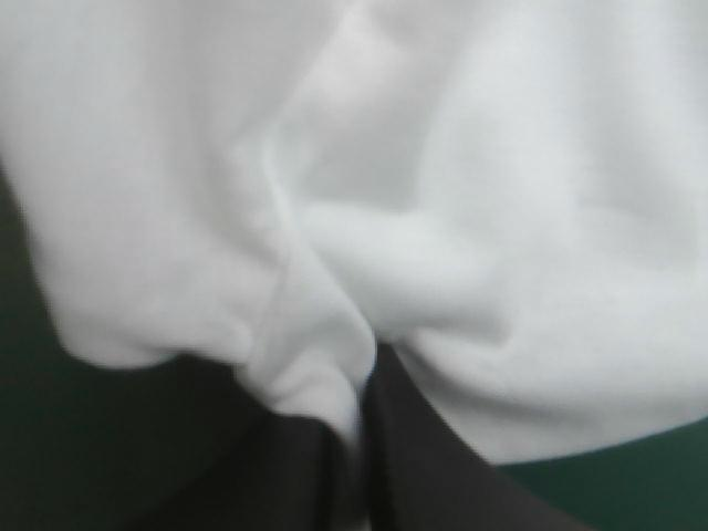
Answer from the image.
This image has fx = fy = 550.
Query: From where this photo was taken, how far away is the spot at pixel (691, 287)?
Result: About 105 mm.
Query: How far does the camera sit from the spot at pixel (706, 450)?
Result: About 122 mm.
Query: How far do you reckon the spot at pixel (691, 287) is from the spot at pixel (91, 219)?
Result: About 111 mm.
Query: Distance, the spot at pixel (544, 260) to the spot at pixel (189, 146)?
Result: About 69 mm.
